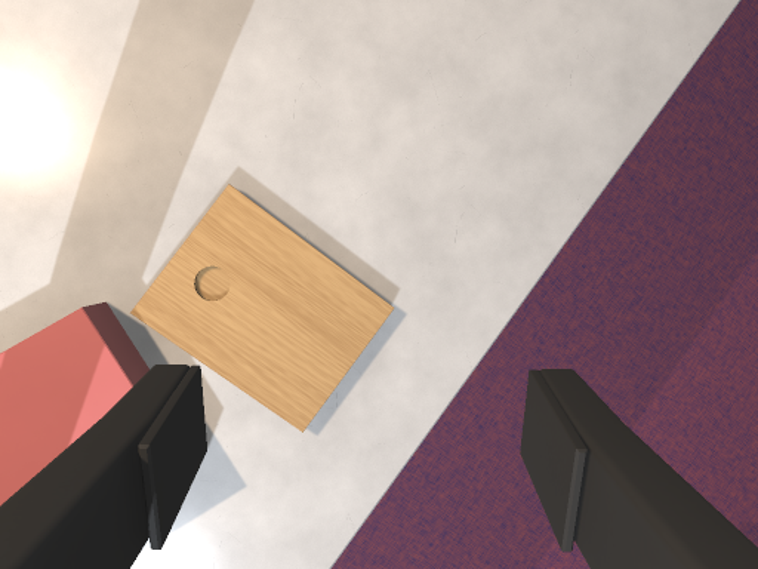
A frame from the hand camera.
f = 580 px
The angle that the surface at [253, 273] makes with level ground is 0 deg.
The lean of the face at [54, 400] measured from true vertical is 90 deg.
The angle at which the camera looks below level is 81 deg.
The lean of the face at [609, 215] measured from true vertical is 90 deg.
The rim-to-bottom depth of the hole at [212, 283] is 0.5 cm.
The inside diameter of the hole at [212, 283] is 2.7 cm.
